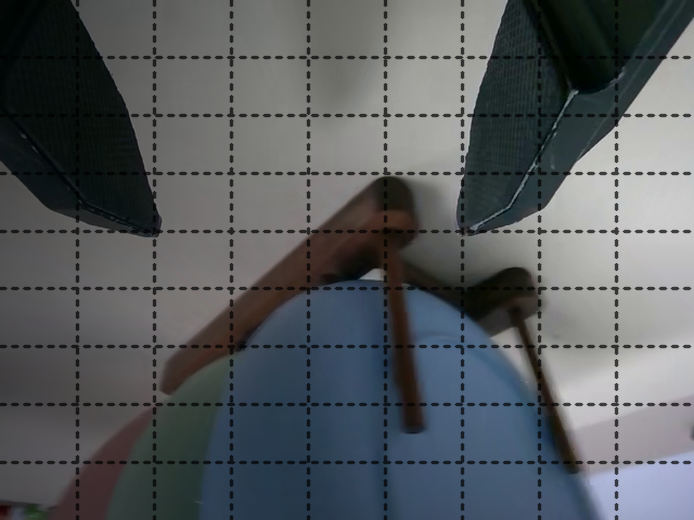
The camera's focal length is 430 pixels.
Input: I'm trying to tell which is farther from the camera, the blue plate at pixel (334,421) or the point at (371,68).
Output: point at (371,68)
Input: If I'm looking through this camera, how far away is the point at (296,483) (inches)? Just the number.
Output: 4.0
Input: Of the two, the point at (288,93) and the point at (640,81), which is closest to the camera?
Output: point at (640,81)
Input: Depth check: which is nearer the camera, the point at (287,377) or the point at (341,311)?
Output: point at (287,377)
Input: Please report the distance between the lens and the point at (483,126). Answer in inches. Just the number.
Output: 3.3
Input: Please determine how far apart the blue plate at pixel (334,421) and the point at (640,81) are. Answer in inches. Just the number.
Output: 3.9
